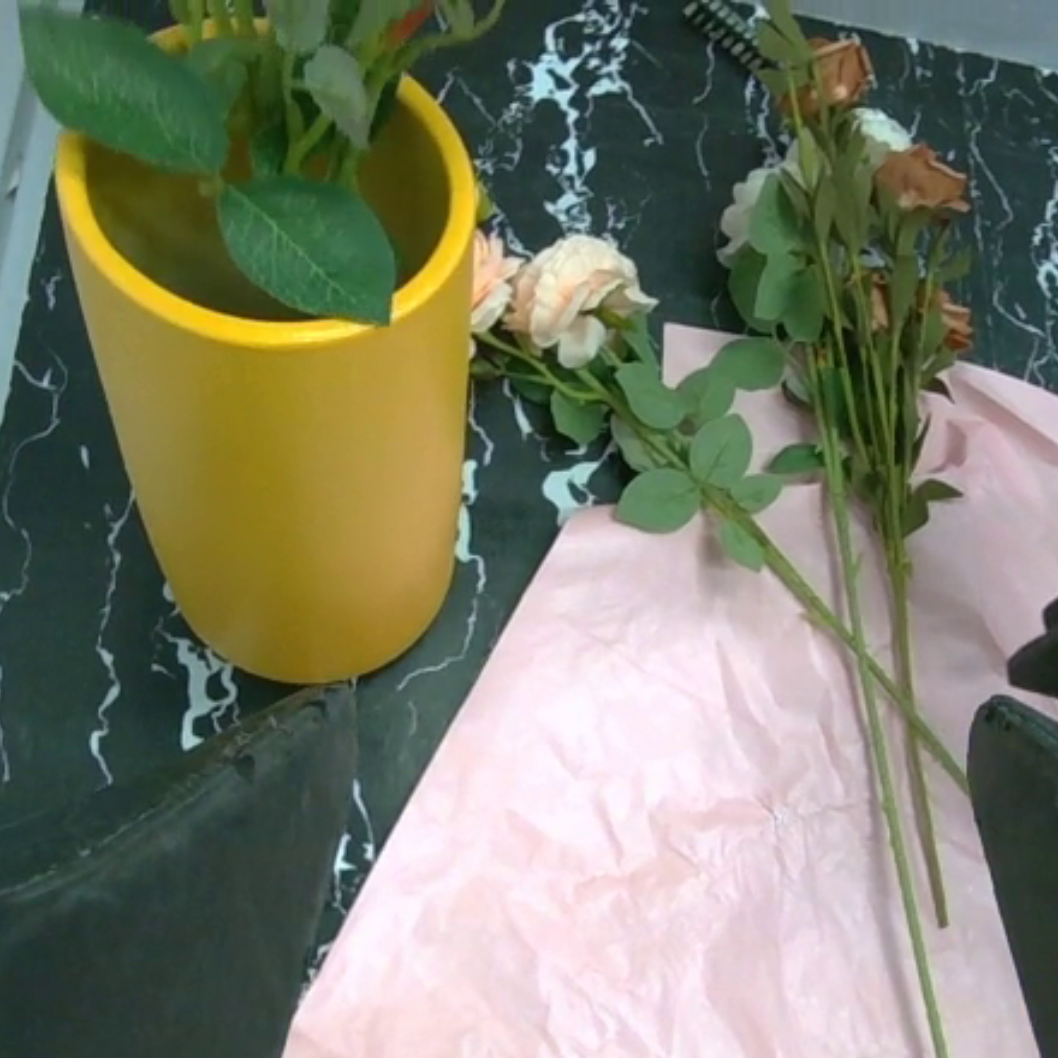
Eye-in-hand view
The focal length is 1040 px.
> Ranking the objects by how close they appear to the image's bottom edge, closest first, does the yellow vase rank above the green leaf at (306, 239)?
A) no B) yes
B)
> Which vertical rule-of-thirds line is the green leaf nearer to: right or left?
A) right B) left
B)
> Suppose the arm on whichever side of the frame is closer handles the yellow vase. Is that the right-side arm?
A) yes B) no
B)
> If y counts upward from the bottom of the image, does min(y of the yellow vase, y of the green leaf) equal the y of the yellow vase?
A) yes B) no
A)
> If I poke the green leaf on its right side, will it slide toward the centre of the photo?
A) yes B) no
B)
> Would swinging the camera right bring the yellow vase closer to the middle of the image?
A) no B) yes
A)
